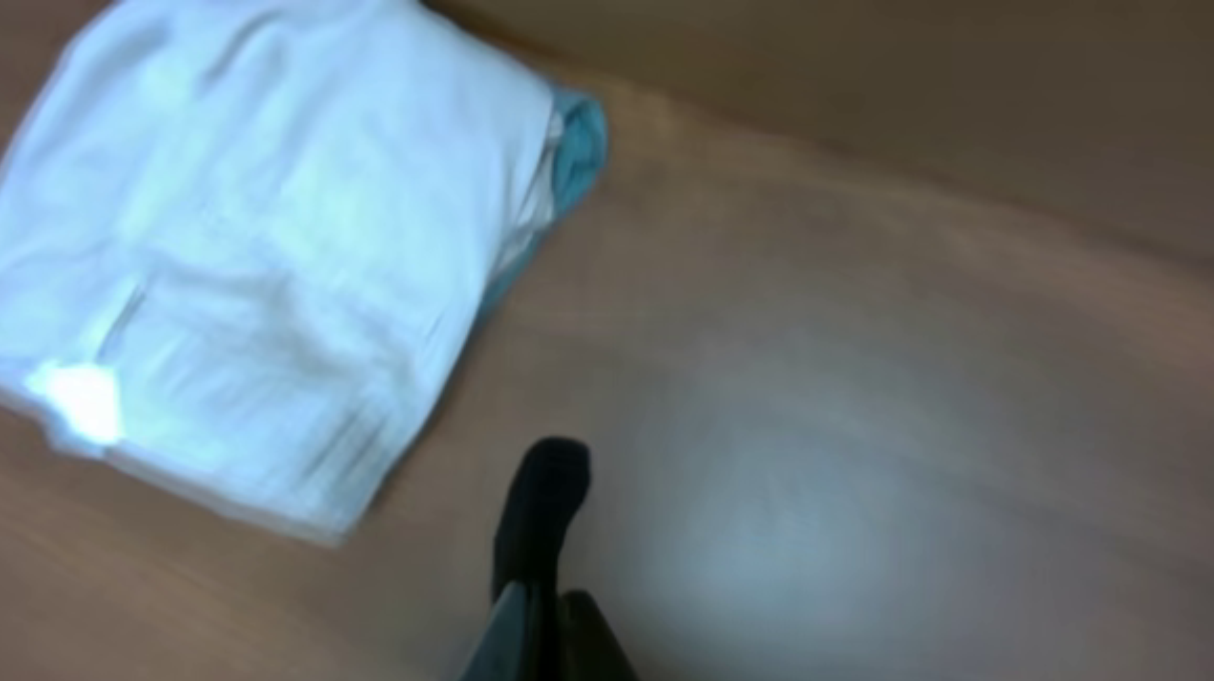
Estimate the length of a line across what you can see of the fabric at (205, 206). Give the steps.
Actual size ≈ 24.9 cm
Endpoints: (33, 109), (458, 349)
Size in the image = √((458 - 33)² + (349 - 109)²) = 488 px
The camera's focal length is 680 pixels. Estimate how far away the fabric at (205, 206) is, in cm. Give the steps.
Depth = focal length · actual size / size in the image = 680 · 24.9 / 488 = 34.7 cm
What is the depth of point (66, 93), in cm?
34.4
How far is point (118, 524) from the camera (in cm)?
40.4
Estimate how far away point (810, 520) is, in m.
0.372
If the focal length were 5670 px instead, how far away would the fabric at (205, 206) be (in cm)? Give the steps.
Depth = focal length · actual size / size in the image = 5670 · 24.9 / 488 = 289.3 cm
